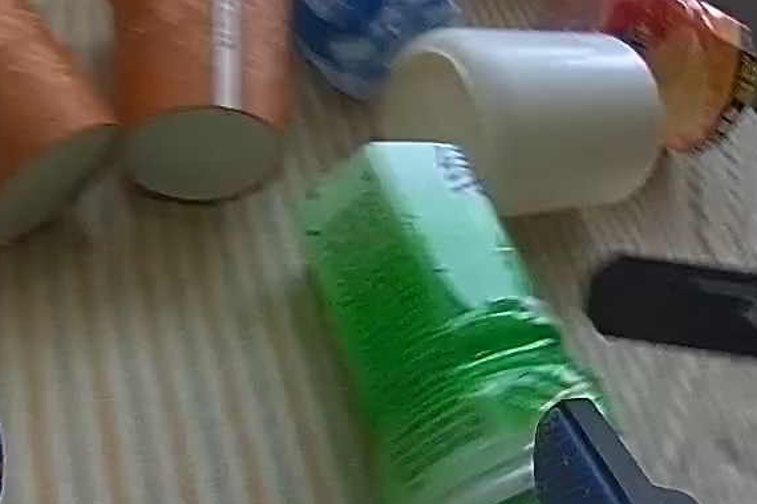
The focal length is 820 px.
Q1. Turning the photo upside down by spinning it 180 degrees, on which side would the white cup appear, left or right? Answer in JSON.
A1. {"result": "left"}

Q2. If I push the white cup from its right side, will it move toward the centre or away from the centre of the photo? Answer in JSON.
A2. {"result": "toward the centre"}

